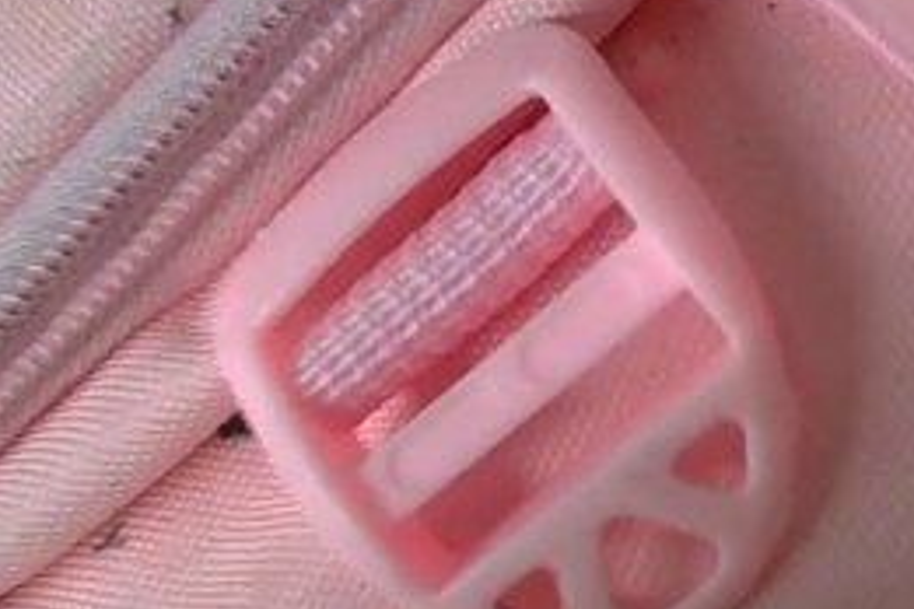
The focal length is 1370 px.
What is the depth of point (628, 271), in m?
0.087
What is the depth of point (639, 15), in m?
0.097
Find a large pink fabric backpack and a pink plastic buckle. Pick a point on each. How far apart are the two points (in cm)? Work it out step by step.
Large pink fabric backpack: pixel (19, 519), depth ~ 10.6 cm
Pink plastic buckle: pixel (523, 439), depth ~ 9.1 cm
Offset across the image ~ 4.1 cm
Depth offset = 10.6 - 9.1 = 1.5 cm
Total distance = sqrt(offset across the image**2 + depth offset**2) = sqrt(4.1**2 + 1.5**2) = 4.4 cm
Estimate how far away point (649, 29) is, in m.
0.097
